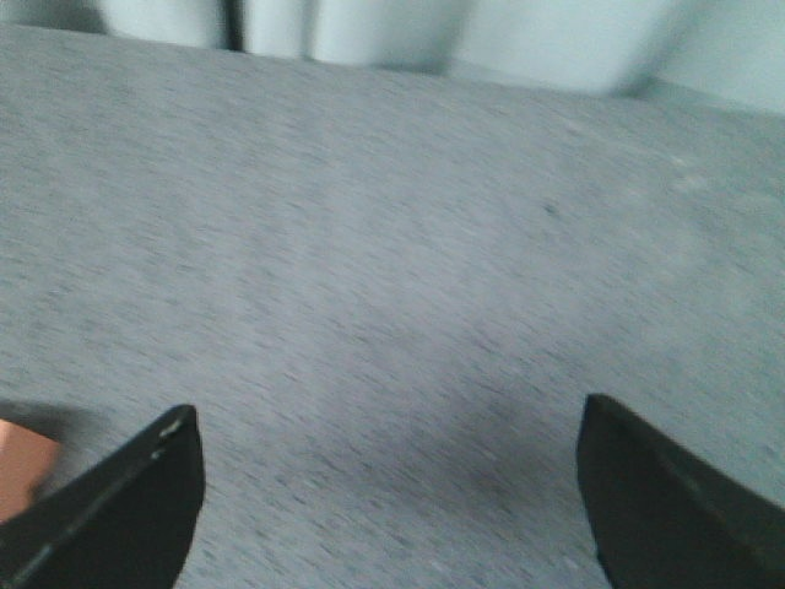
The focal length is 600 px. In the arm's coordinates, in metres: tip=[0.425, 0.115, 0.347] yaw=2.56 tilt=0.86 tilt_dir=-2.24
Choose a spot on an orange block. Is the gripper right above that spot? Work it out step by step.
Orange block: at (28, 454)
Where the gripper would land: (364, 549)
Gap right in the picture ~ -0.163 m
Gap up in the picture ~ 0.041 m
Picture right, in the arm's axes = (cos(yaw), sin(yaw)) = (cos(2.56), sin(2.56)) = (-0.836, 0.549)
Picture up, in the arm's axes = (-sin(yaw), cos(yaw)) = (-0.549, -0.836)
Move = gap right * picture right + gap up * picture up = -0.163 * (-0.836, 0.549) + 0.041 * (-0.549, -0.836) = (0.114, -0.124) m
Goal = tip + move = (0.425, 0.115) + (0.114, -0.124) = (0.539, -0.009) m
Length of the move = sqrt(0.114**2 + (-0.124)**2) = 0.168 m
Lined up (within 0.02 m)? 0.168 >= 0.02, so no
